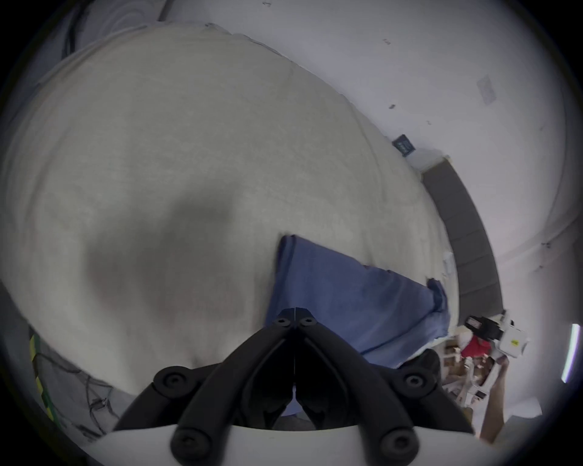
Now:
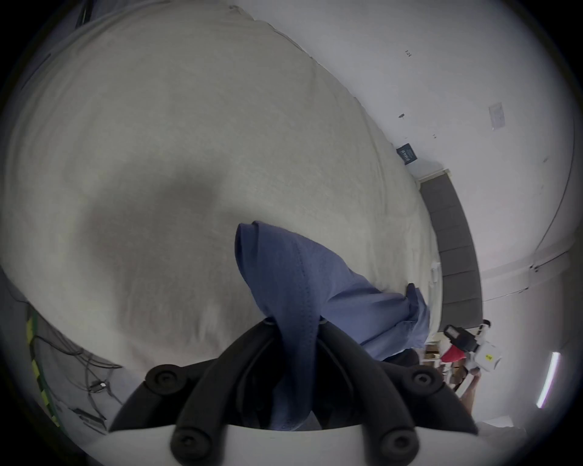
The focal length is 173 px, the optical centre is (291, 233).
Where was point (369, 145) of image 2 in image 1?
[363, 133]
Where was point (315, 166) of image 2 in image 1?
[300, 149]
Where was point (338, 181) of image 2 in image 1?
[331, 166]
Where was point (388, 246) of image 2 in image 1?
[399, 239]
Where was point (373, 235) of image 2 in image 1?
[381, 227]
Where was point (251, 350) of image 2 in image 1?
on the gripper
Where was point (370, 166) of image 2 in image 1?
[367, 153]
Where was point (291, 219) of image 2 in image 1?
[271, 210]
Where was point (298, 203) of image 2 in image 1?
[279, 190]
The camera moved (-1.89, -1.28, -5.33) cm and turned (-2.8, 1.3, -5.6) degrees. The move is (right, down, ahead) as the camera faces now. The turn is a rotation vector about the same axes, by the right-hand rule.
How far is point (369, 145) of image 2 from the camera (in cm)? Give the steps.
In image 1: (363, 133)
Lens distortion: too large to triangulate
Estimated depth ≈ 49.6 cm
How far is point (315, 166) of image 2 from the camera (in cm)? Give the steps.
In image 1: (300, 149)
Lens distortion: too large to triangulate
Estimated depth ≈ 25.6 cm
